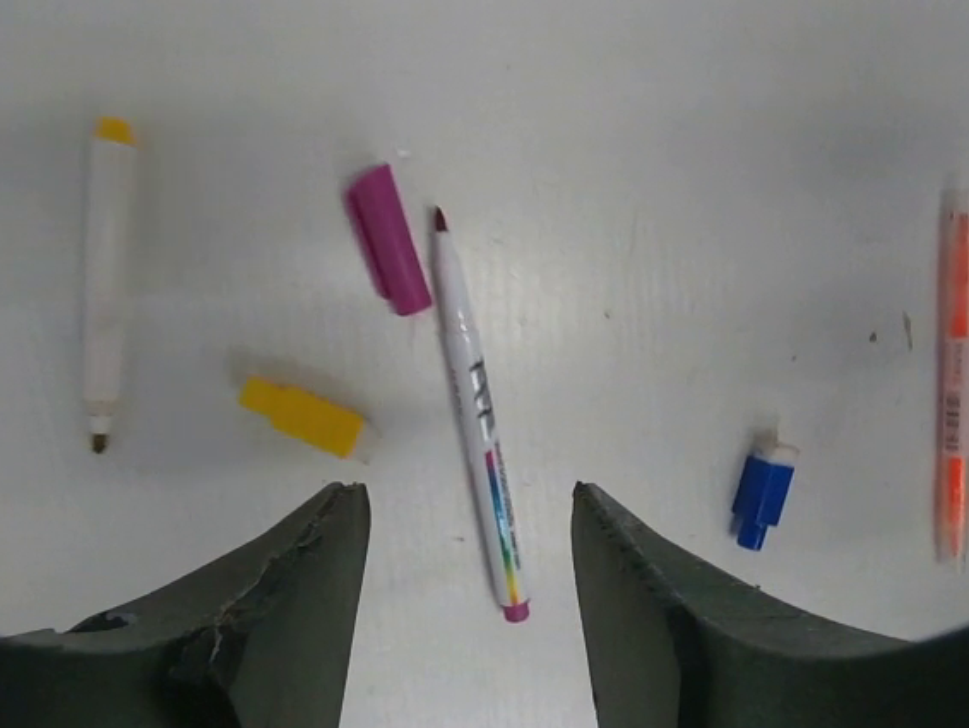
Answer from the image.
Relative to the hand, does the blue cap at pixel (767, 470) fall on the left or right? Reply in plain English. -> Right, I think.
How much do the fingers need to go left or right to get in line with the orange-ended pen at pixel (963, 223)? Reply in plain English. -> Something like 18.3 cm right.
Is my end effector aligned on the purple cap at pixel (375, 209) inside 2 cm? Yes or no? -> No.
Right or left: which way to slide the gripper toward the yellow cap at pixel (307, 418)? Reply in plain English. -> For the yellow cap at pixel (307, 418), it's left.
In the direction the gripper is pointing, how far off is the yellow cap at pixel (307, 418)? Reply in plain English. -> 4.1 cm in the pointing direction.
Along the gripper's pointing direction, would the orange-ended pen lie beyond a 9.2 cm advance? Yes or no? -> Yes.
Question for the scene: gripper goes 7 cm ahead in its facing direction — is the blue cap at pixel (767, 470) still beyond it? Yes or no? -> No.
